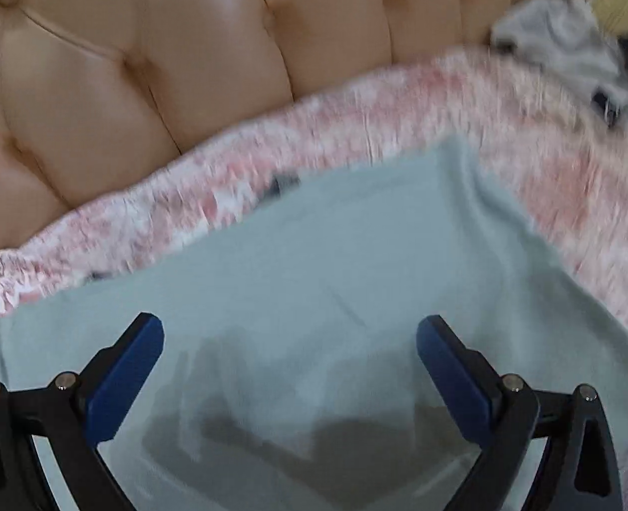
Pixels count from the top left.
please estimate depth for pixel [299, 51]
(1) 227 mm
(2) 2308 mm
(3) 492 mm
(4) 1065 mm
(1) 227 mm
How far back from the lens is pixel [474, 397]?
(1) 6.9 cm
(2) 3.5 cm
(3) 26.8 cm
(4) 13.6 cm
(1) 6.9 cm
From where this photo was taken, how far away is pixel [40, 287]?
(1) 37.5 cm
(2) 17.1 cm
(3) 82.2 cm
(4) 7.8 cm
(2) 17.1 cm
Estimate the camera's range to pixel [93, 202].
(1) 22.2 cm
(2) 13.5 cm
(1) 22.2 cm
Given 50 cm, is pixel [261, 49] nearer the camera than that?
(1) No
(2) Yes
(2) Yes
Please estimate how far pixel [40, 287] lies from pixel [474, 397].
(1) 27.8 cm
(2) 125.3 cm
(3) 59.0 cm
(1) 27.8 cm
